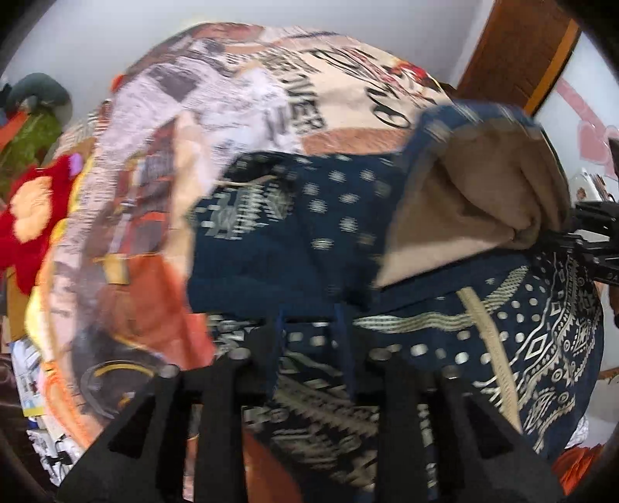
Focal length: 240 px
Pixel (x=322, y=363) closer than pixel (x=218, y=272)?
A. Yes
B. No
-> A.
Distance from camera: which is greater, pixel (x=448, y=271) or pixel (x=292, y=140)?
A. pixel (x=448, y=271)
B. pixel (x=292, y=140)
-> B.
hey which is further back, pixel (x=318, y=247) or pixel (x=392, y=144)
A. pixel (x=318, y=247)
B. pixel (x=392, y=144)
-> B.
Checking: how far is pixel (x=194, y=391) from pixel (x=392, y=144)?
A. 0.19 m
B. 0.33 m
-> B.
